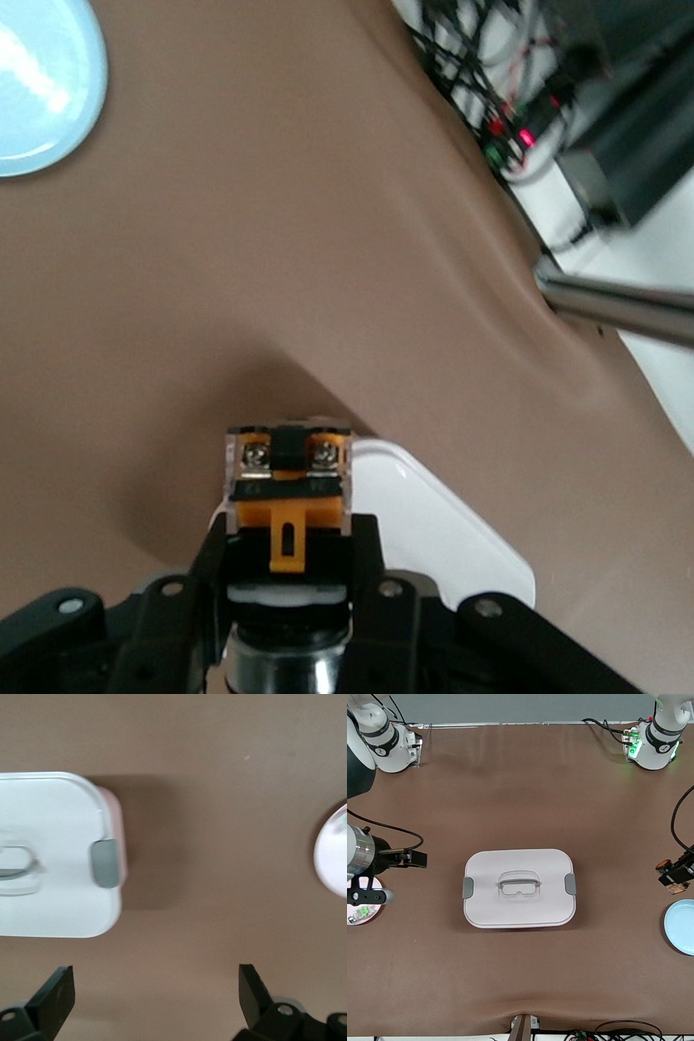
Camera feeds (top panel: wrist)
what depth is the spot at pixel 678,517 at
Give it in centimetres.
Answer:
90.4 cm
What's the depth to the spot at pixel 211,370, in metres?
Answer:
0.566 m
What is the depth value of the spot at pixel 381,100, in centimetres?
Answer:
56.6 cm
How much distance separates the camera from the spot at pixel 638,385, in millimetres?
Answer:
796 mm
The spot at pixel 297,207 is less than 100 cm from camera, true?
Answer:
Yes
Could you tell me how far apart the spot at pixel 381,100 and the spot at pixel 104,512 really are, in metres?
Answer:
0.504 m
